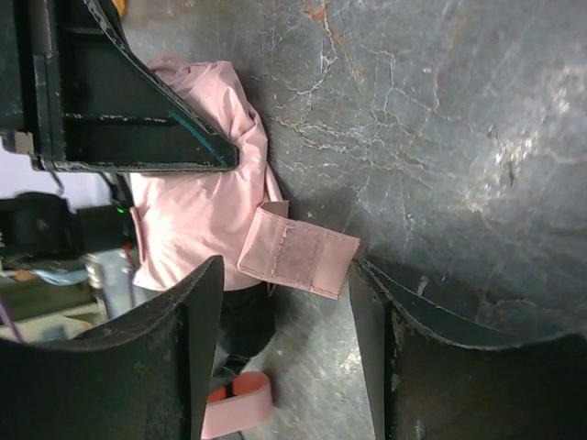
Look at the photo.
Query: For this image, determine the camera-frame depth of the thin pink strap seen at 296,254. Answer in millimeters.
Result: 142 mm from the camera.
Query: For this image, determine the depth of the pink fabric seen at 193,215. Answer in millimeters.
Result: 183 mm from the camera.
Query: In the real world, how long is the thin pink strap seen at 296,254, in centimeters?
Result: I'd guess 4.2 cm.
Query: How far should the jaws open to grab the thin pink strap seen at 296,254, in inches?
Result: Around 1.0 in across.
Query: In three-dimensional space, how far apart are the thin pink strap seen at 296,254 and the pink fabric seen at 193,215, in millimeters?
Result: Somewhere around 69 mm.
